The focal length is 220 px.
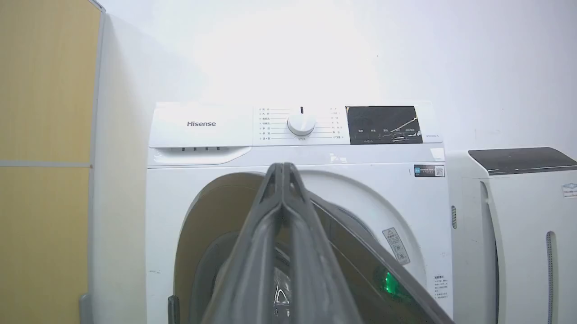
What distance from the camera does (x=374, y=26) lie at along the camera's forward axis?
0.876 metres

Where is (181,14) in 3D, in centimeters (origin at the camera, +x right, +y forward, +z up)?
(-43.1, 89.6, 59.4)

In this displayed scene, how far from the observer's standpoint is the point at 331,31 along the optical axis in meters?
0.881

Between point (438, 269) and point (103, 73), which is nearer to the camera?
point (438, 269)

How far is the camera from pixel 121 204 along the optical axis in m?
0.881

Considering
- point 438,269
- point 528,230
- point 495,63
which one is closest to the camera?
point 438,269

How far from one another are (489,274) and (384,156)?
59.0 cm

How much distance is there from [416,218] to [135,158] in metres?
0.982

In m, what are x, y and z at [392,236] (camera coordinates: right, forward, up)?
(0.218, 0.444, -0.162)

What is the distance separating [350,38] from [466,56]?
48.1cm

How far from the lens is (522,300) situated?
59.3 centimetres

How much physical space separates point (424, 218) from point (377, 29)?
78.7 centimetres

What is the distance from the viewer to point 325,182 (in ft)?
1.414

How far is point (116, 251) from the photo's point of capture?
2.890 feet

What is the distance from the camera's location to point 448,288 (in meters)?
0.423

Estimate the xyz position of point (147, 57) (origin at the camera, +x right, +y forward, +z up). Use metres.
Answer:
(-0.569, 0.891, 0.410)

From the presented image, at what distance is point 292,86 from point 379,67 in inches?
14.02

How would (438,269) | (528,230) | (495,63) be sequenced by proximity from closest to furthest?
(438,269) → (528,230) → (495,63)

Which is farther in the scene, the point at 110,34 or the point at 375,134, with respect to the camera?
the point at 110,34

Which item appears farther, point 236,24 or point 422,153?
point 236,24

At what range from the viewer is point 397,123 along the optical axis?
44.9cm

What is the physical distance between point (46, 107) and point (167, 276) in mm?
725

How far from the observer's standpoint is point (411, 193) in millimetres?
436
